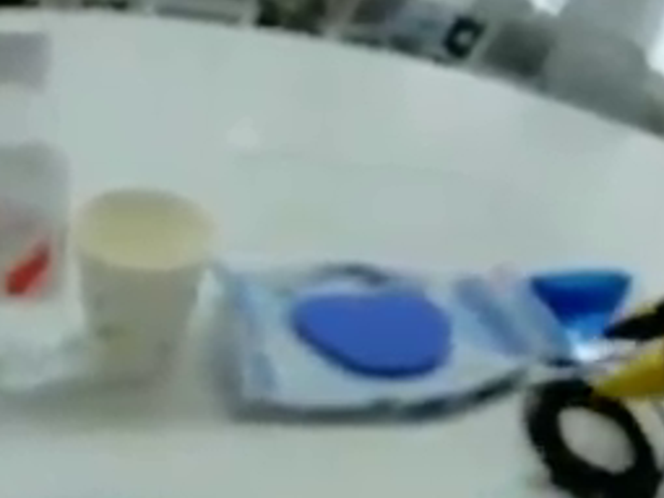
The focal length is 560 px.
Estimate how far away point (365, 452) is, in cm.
28.2
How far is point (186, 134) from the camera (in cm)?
52.5
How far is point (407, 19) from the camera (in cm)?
263.1
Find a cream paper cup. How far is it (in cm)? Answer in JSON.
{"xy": [141, 241], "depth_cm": 24.6}
